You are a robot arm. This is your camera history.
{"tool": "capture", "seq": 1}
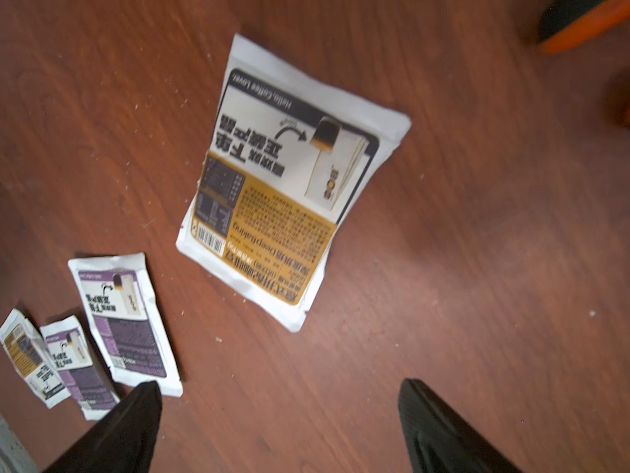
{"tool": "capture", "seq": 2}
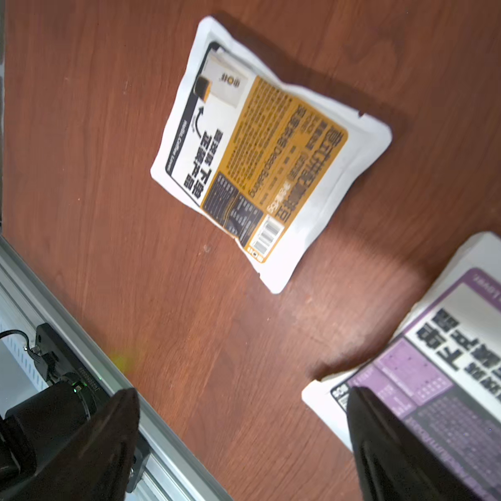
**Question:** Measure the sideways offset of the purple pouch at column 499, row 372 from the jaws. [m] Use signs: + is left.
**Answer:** -0.107

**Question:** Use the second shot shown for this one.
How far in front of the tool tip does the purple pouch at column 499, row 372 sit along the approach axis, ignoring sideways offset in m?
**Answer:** 0.022

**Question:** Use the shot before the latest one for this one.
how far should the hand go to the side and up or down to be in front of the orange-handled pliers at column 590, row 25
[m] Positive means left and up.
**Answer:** -0.086, 0.104

